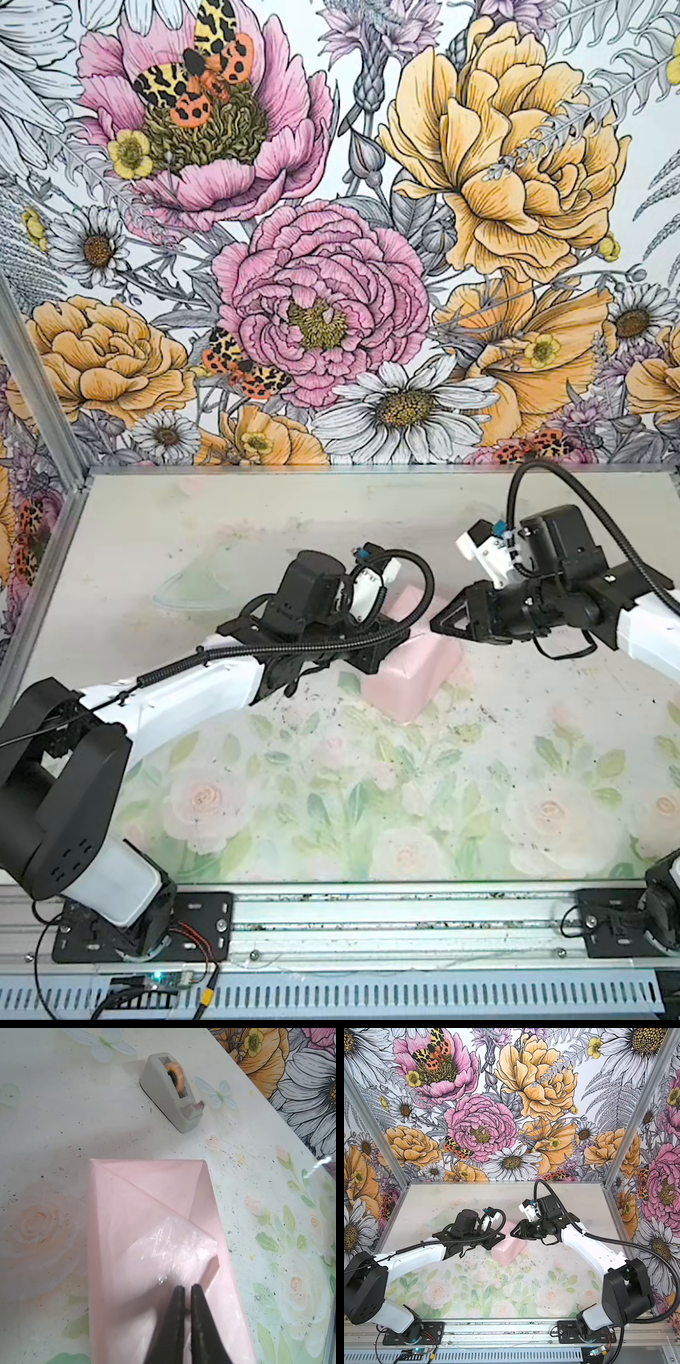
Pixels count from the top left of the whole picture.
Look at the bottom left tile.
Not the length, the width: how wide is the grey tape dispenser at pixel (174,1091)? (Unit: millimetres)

Approximately 63 mm.

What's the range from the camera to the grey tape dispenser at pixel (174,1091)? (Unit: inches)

Approximately 12.0 in.

